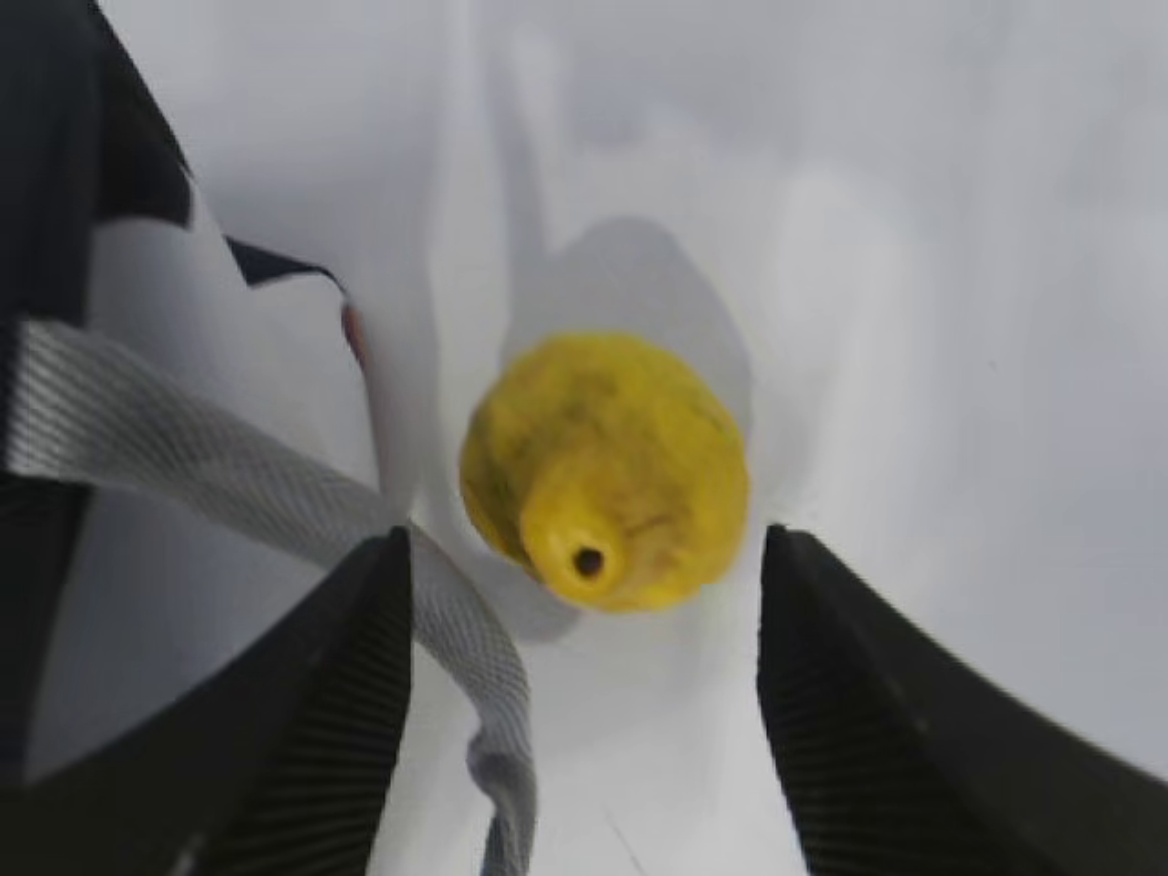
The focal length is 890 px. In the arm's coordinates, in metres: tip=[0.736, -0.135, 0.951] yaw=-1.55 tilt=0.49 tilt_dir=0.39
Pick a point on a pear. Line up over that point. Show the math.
Pear: at (606, 473)
Spot straight below the gripper: (629, 540)
Gap right in the image ≈ -0.005 m
Gap up in the image ≈ 0.013 m
Image right, in the arm's axes = (cos(yaw), sin(yaw)) = (cos(-1.55), sin(-1.55)) = (0.021, -1.000)
Image up, in the arm's axes = (-sin(yaw), cos(yaw)) = (1.000, 0.021)
Move = gap right · image right + gap up · image up = -0.005 · (0.021, -1.000) + 0.013 · (1.000, 0.021) = (0.013, 0.005) m
New position = tip + move = (0.736, -0.135) + (0.013, 0.005) = (0.749, -0.130) m
Length of the move = √(0.013² + 0.005²) = 0.014 m
Lined up to begin with (within 0.02 m)? 0.014 < 0.02, so yes
